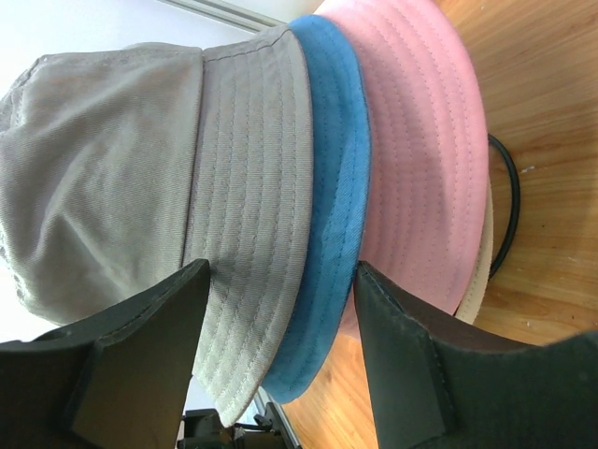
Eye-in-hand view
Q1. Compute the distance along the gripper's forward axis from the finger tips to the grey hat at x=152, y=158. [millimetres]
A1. Around 33 millimetres.

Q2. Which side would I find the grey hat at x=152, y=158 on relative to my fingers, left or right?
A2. Left.

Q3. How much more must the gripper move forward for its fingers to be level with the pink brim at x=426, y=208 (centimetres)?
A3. Around 2.2 centimetres.

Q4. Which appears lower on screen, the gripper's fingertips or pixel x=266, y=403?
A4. Pixel x=266, y=403.

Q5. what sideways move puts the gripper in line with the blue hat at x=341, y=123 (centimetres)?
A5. Right: 2.4 centimetres.

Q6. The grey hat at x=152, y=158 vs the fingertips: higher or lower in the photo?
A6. Higher.

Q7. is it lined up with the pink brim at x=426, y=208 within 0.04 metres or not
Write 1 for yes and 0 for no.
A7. 0

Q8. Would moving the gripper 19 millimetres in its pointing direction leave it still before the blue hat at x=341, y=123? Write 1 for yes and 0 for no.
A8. 1

